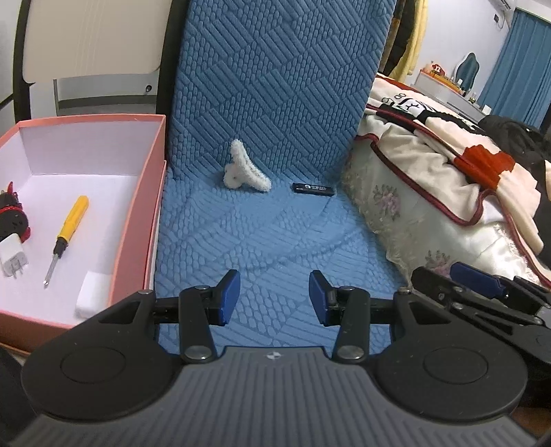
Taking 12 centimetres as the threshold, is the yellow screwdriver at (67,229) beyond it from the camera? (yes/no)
yes
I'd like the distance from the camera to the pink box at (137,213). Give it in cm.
21.8 centimetres or so.
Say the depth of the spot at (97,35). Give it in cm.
Roughly 25.4 centimetres.
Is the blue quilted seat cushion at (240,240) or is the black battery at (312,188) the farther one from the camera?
The black battery.
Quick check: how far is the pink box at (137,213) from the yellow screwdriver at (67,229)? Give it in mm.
163 millimetres
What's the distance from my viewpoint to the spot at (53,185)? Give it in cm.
That's 33.3 centimetres.
